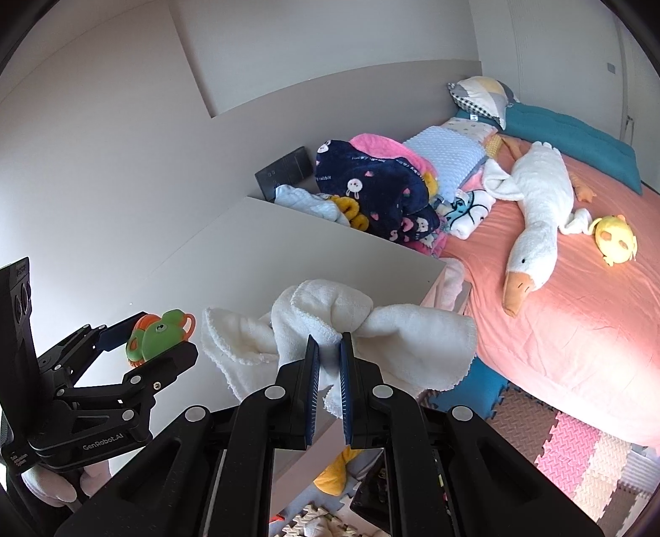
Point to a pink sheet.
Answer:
(561, 311)

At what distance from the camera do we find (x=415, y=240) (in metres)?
0.584

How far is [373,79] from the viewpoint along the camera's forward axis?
736 millimetres

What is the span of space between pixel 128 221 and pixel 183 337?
42.7 cm

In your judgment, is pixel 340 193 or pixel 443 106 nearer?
pixel 340 193

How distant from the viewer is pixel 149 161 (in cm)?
38.8

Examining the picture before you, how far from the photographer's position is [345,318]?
0.400ft

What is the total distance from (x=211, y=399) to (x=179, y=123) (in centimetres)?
50.5

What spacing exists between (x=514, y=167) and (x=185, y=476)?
110.0 cm

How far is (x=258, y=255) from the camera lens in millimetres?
410

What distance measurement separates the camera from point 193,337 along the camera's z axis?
0.320m

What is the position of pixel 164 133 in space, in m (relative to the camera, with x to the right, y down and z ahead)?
(-0.331, -0.275, 0.387)

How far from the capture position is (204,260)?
0.447 meters

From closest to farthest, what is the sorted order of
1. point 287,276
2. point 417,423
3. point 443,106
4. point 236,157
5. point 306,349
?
1. point 417,423
2. point 306,349
3. point 287,276
4. point 236,157
5. point 443,106

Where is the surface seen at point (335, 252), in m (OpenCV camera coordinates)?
(0.007, -0.024, 0.370)

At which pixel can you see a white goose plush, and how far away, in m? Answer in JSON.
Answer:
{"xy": [536, 205], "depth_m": 0.586}

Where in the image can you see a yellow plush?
[616, 239]

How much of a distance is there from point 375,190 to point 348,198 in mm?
63

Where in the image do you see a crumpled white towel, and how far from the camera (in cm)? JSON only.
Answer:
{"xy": [330, 315], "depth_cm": 12.2}

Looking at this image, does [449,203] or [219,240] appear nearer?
[219,240]

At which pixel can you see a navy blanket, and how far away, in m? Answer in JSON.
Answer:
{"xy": [372, 184], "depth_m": 0.534}

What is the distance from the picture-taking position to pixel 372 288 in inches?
12.18
